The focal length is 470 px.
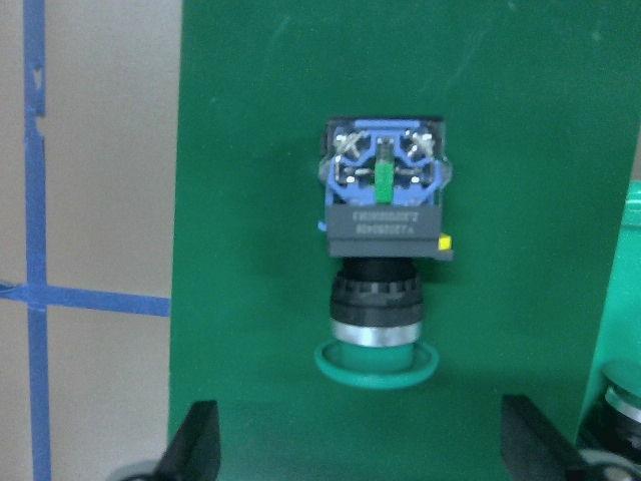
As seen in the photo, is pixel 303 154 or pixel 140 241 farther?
pixel 140 241

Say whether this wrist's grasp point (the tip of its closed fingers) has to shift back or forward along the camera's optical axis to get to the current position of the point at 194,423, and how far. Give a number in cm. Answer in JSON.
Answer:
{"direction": "back", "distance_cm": 3.1}

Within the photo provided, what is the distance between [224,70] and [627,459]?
24.5 centimetres

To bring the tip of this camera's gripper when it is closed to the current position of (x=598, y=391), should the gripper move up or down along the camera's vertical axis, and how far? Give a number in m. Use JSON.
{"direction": "down", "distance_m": 0.020}

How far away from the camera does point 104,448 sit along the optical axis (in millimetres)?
254

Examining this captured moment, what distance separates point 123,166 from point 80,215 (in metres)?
0.034

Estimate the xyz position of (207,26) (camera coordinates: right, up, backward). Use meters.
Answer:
(-0.037, 0.069, -0.151)

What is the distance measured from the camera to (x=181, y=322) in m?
0.166

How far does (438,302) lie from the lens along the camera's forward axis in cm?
16.4

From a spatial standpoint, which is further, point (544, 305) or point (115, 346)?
point (115, 346)

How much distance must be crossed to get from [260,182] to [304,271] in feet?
0.111

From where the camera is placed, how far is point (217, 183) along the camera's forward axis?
0.518 ft

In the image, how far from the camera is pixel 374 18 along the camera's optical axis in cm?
14.9

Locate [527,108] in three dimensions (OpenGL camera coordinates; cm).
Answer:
(6.7, 4.3, -15.2)

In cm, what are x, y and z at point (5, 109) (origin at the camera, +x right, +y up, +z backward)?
(-15.3, 6.3, -22.3)

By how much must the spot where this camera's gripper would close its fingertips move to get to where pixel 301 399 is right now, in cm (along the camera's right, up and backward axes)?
(-1.9, -0.1, -1.1)

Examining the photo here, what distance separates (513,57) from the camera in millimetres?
149

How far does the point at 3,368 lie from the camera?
0.809 feet

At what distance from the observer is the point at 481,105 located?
15.2 centimetres

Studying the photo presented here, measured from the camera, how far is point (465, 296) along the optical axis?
0.163 m

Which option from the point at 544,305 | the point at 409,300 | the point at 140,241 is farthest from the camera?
the point at 140,241

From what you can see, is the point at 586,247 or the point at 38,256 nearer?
the point at 586,247

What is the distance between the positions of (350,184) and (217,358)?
8.2 cm

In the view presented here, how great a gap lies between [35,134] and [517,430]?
0.785 feet

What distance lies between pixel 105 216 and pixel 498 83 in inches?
7.36

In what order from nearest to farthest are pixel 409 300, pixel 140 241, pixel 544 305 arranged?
pixel 409 300 → pixel 544 305 → pixel 140 241

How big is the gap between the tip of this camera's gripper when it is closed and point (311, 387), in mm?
19
